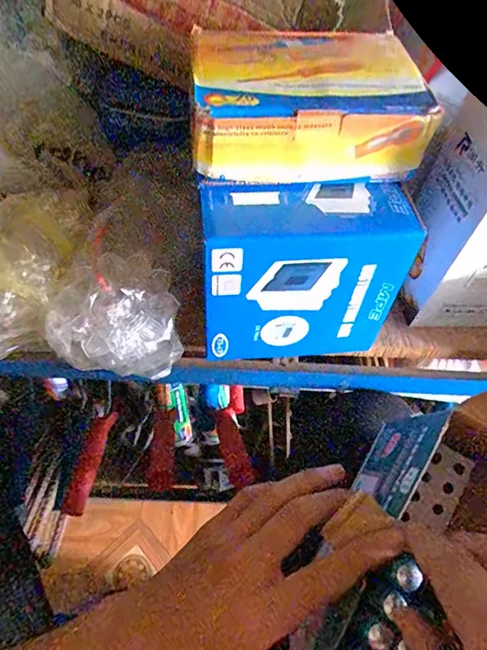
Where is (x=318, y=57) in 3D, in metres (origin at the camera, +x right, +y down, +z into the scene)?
(0.061, -0.215, 0.348)

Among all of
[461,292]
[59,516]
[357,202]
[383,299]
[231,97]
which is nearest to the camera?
[231,97]

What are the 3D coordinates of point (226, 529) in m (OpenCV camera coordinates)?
(-0.011, 0.129, 0.274)

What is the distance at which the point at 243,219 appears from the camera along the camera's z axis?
0.323 m

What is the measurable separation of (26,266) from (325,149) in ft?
0.872

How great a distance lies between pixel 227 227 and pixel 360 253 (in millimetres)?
104

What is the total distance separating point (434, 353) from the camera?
0.449 meters

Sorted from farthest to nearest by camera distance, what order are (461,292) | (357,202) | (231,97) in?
(461,292)
(357,202)
(231,97)

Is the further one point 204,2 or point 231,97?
point 204,2

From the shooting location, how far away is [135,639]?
0.266m

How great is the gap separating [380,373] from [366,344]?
3.7cm

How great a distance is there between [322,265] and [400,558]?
0.661 ft

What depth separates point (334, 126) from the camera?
1.035 feet

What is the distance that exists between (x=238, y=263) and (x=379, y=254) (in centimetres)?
11.0

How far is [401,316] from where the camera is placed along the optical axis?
45.7 centimetres

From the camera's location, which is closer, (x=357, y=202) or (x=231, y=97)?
(x=231, y=97)

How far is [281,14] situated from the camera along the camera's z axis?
0.420 m

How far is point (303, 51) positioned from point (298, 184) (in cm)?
11.0

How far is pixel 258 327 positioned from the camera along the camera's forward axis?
386 millimetres

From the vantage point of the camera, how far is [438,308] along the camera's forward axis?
1.433ft

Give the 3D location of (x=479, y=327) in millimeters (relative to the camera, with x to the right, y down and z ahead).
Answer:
(255, 2, 467)

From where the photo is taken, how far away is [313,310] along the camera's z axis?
0.377 metres

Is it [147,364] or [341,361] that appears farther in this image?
[341,361]
